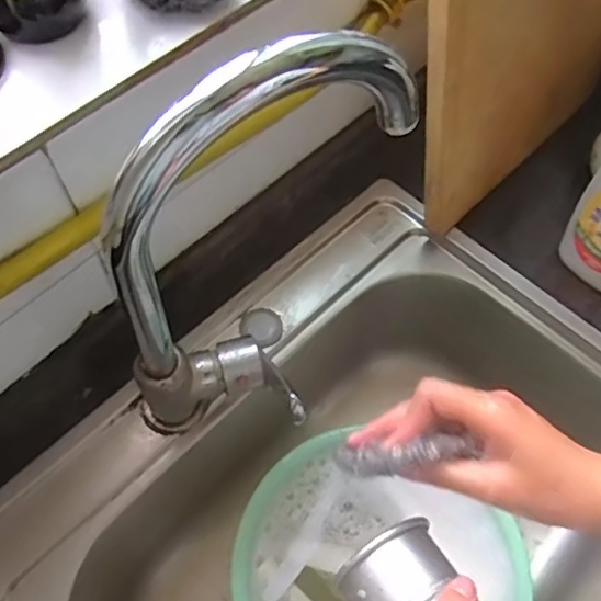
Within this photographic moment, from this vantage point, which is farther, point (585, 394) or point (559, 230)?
point (559, 230)

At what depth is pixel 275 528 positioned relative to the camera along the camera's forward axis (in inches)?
22.76

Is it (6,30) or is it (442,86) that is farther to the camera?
(442,86)

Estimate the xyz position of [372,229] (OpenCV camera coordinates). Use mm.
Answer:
(74, -73, 639)

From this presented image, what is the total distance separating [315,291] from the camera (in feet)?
1.975

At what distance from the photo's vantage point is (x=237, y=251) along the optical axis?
0.597 meters

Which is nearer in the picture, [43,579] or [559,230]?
[43,579]

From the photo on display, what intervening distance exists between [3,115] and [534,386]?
0.528m

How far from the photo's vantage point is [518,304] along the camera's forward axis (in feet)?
1.958

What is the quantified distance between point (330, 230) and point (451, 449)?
324 millimetres

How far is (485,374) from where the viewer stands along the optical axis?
66.3 cm

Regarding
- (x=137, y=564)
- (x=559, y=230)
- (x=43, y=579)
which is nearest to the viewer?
(x=43, y=579)

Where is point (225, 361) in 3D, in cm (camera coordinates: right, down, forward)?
(-5.9, 4.8, 48.6)

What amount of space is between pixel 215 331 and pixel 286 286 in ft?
0.268

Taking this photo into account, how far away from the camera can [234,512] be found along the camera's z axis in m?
0.684

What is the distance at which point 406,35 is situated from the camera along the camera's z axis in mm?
553

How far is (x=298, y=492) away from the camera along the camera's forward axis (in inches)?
23.31

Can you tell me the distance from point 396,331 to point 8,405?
394 mm

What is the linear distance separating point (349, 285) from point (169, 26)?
0.293m

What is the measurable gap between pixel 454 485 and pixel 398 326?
1.121 feet

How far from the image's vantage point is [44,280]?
1.505 ft

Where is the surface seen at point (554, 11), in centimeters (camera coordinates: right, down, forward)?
(23.4, -26.6, 57.1)

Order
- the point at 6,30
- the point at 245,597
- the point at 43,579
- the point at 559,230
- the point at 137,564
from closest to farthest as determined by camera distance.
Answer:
the point at 6,30, the point at 43,579, the point at 245,597, the point at 137,564, the point at 559,230
